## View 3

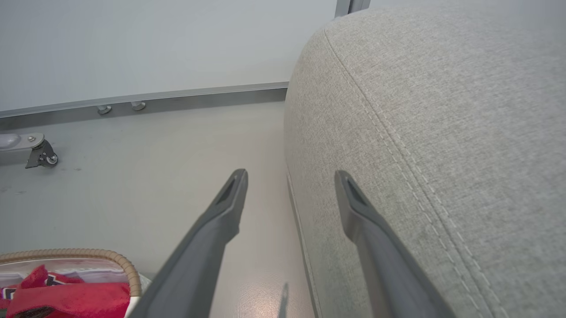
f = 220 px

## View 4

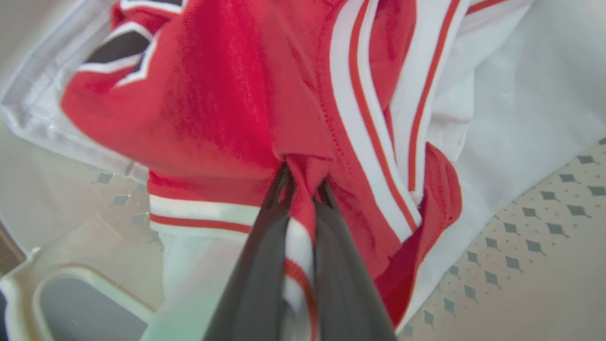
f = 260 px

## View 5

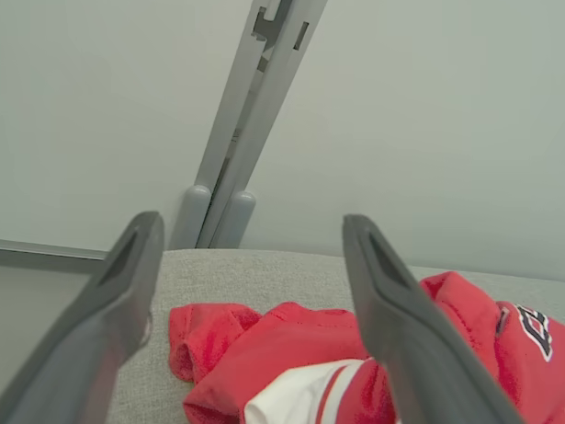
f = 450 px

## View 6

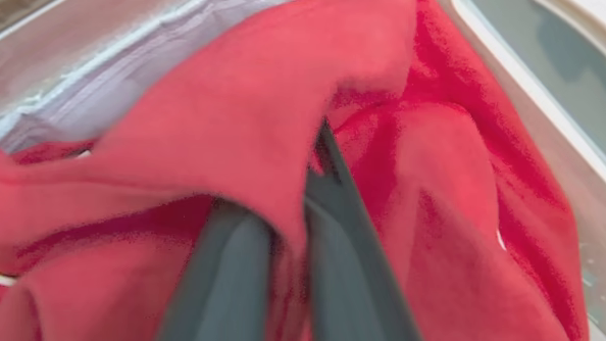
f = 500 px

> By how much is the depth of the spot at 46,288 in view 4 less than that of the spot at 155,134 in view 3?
50.1 centimeters.
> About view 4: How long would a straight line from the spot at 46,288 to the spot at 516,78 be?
22.9 centimeters.
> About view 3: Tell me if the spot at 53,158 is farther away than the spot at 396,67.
Yes.
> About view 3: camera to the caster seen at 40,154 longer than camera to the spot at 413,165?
Yes.
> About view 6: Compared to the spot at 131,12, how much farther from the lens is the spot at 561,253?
2.4 centimeters.
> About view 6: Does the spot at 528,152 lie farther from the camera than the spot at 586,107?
No.
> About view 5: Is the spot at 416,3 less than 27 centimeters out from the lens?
No.
